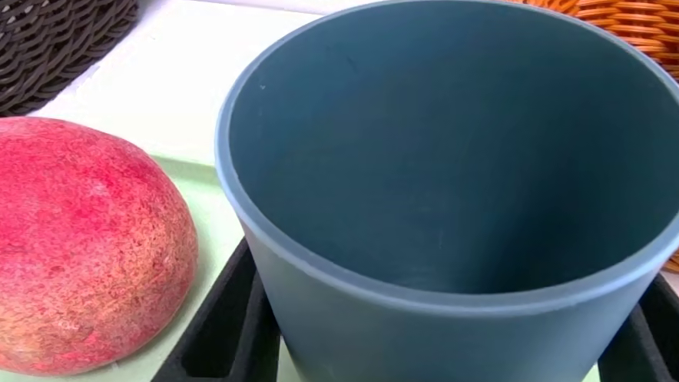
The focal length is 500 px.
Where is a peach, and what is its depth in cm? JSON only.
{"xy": [46, 240], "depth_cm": 12.4}
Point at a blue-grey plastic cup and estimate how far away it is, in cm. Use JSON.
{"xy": [462, 150], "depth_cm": 11.8}
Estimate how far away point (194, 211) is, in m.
0.212
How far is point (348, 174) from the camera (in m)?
0.117
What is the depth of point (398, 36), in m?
0.099
